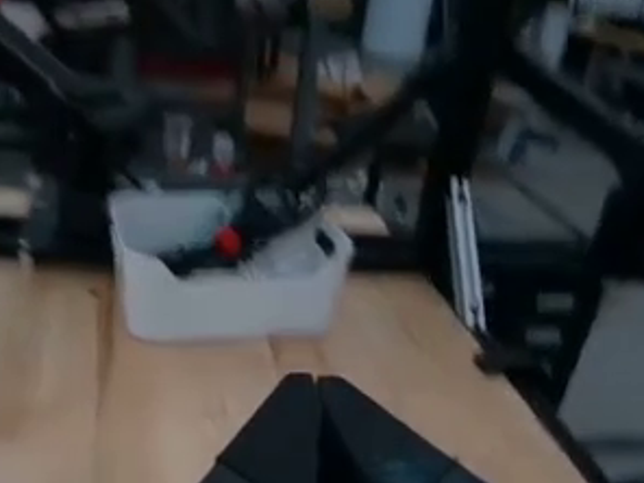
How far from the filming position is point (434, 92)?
0.706 metres

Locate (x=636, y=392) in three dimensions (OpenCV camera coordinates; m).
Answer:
(1.001, 0.488, 2.313)

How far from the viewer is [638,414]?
218.9 cm

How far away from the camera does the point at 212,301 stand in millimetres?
563

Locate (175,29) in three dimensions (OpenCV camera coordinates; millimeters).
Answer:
(-99, -142, 477)

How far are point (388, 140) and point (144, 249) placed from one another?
0.264 metres

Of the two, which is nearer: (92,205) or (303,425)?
(303,425)

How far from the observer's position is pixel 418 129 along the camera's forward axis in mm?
720

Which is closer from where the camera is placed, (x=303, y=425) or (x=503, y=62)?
(x=303, y=425)

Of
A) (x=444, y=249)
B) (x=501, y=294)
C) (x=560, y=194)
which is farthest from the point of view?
(x=560, y=194)

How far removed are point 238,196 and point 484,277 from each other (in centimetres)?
29.4

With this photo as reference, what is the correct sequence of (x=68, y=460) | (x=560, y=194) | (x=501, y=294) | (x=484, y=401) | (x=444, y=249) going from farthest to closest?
(x=560, y=194) → (x=501, y=294) → (x=444, y=249) → (x=484, y=401) → (x=68, y=460)

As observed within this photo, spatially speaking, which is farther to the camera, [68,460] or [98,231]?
[98,231]

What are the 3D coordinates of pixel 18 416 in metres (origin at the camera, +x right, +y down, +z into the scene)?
(-0.206, 0.119, 0.454)

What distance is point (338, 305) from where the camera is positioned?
0.679m

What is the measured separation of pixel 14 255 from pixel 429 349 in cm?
40.6

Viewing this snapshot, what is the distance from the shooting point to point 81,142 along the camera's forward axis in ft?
2.068

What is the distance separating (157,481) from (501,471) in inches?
9.22

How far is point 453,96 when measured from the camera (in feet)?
2.305

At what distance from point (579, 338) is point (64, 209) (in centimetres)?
58.9

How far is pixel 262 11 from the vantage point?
20.74 inches

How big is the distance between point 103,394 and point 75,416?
1.26 inches

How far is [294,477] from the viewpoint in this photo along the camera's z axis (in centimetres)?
7.0
